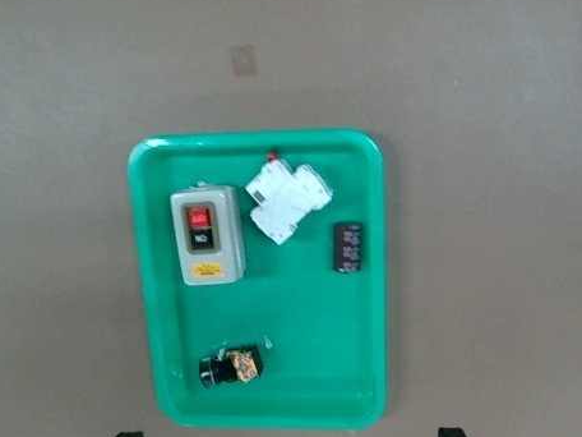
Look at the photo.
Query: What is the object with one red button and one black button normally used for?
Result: It is normally used to switch electrical equipment on and off.
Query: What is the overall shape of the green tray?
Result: Rectangular with rounded corners.
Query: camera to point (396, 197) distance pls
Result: Roughly 51.9 cm.
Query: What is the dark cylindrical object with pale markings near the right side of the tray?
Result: A capacitor.
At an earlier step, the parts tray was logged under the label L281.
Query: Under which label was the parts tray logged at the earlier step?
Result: The parts tray was logged under the label L281.
